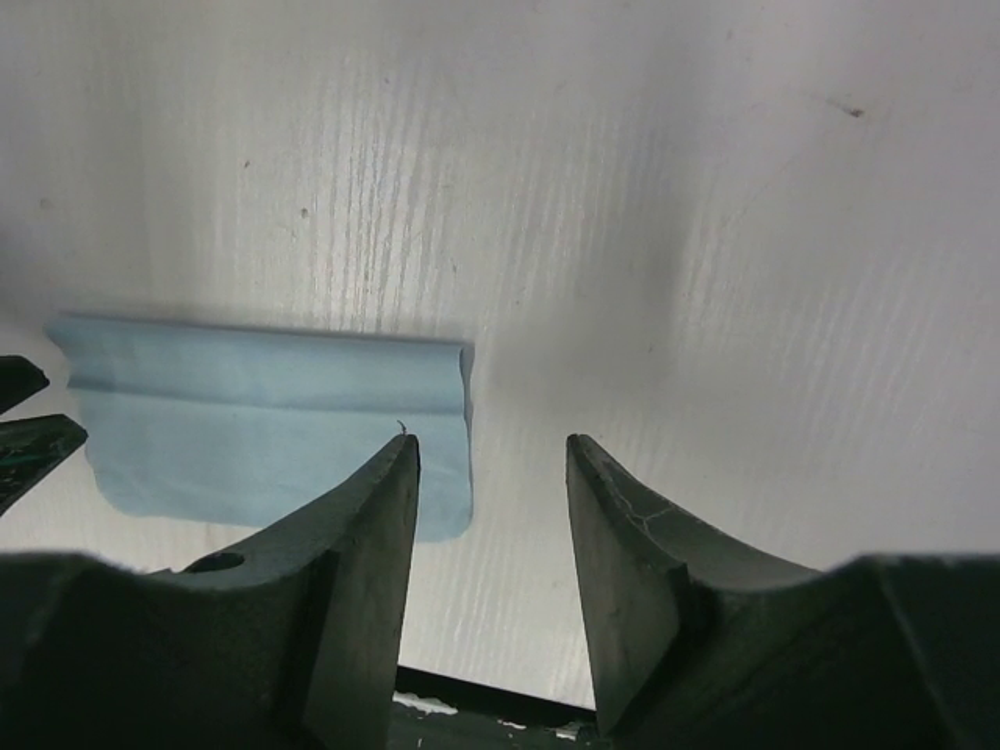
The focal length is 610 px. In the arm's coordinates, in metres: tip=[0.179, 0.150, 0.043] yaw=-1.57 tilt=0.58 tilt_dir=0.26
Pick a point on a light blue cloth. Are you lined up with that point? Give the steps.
Light blue cloth: pixel (216, 425)
Spot straight below the gripper: (513, 394)
Error right in the picture ≈ -0.100 m
Error up in the picture ≈ -0.017 m
Picture right, in the arm's axes = (cos(yaw), sin(yaw)) = (cos(-1.57), sin(-1.57)) = (0.001, -1.000)
Picture up, in the arm's axes = (-sin(yaw), cos(yaw)) = (1.000, 0.001)
Move = error right × picture right + error up × picture up = -0.100 × (0.001, -1.000) + (-0.017) × (1.000, 0.001) = (-0.017, 0.100) m
Target = tip + move = (0.179, 0.150) + (-0.017, 0.100) = (0.162, 0.250) m
Length of the move = √((-0.017)² + 0.100²) = 0.101 m
Lined up (within 0.02 m)? 0.101 ≥ 0.02, so no
